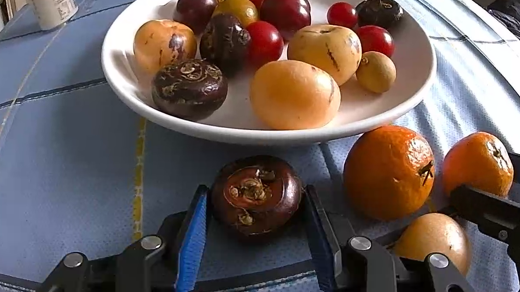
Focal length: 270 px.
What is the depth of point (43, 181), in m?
0.134
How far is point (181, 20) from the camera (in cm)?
19.8
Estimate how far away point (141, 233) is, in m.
0.120
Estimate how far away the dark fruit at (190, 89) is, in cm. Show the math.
True span ≈ 4.2 cm
Edges: (151, 89), (227, 89)
Span in pixels = 227 − 151 = 76 px
Distance = focal length × true span / span in pixels = 270 × 4.2 / 76 = 14.9 cm
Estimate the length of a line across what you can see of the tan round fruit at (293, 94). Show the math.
True span ≈ 4.2 cm
Edges: (250, 94), (340, 94)
Span in pixels = 340 − 250 = 90 px
